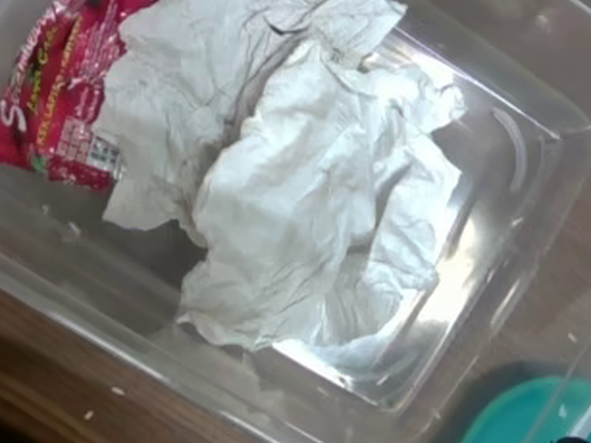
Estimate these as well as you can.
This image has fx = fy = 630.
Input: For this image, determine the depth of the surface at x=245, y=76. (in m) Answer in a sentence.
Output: From the lens, the surface at x=245, y=76 is about 0.273 metres away.
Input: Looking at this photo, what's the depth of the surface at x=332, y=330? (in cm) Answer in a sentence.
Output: Along the camera's viewing axis, the surface at x=332, y=330 is 28.8 centimetres out.
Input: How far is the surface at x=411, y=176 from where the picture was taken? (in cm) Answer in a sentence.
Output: From where the picture was taken, the surface at x=411, y=176 is about 28.2 centimetres away.
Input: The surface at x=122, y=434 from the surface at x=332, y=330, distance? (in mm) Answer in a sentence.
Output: Measured point to point, the surface at x=122, y=434 and the surface at x=332, y=330 are 113 millimetres apart.
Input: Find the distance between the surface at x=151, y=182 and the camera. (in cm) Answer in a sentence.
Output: The distance between the lens and the surface at x=151, y=182 is 26.9 centimetres.
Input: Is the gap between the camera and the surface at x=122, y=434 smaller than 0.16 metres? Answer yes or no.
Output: no
